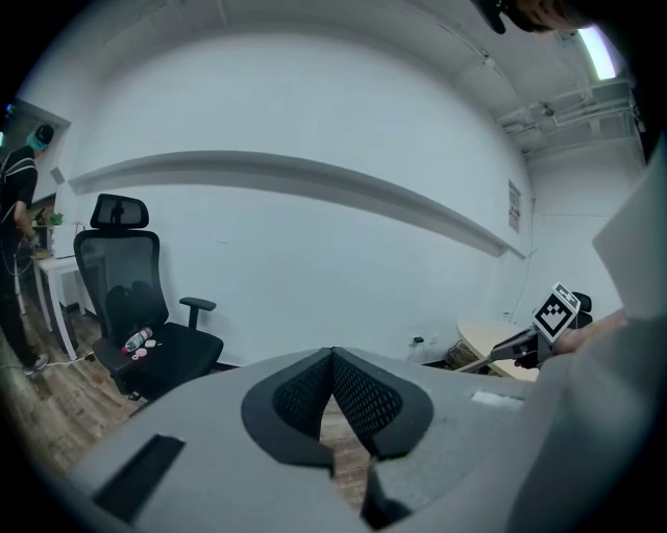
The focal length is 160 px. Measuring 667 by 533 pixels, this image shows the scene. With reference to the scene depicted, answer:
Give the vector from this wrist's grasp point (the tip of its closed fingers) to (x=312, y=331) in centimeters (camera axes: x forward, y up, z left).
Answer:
(92.5, -38.3, 14.4)

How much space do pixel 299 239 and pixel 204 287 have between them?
0.69 metres

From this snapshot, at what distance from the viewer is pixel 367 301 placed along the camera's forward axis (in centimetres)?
106.9

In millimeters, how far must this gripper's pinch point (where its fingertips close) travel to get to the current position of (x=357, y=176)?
920

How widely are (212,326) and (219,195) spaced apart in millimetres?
864

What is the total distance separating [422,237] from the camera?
1.07 m

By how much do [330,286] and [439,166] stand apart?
1.12 metres

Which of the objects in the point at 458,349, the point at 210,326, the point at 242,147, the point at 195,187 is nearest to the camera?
the point at 242,147

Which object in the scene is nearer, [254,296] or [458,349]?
[254,296]

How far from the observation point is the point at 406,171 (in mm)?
813

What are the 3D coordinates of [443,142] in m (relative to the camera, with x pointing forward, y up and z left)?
(0.826, 0.930, -0.818)

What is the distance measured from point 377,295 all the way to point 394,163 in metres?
0.85

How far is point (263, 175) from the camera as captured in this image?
808mm

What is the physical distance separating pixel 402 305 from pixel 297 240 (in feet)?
2.95

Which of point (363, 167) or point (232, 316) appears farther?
point (232, 316)

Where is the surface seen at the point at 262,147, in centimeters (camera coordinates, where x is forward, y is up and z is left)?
(65.2, 62.2, 35.8)

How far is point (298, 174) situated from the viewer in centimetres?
84.5

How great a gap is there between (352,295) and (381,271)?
0.26 m

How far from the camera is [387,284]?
1076 mm

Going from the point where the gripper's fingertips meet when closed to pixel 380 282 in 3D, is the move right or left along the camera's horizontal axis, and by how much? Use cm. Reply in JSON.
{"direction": "right", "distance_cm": 33.1}

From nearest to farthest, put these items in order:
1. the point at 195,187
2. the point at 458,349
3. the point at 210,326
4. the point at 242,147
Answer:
the point at 242,147 < the point at 195,187 < the point at 210,326 < the point at 458,349

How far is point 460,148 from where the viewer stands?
2.820 feet

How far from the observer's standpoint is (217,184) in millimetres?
762

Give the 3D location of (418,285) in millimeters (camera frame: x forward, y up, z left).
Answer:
(1133, -136, -672)

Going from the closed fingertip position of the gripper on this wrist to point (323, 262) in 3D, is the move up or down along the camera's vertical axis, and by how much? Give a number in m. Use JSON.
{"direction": "up", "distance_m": 0.087}

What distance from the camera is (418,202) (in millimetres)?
972

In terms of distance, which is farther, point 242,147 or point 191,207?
point 191,207
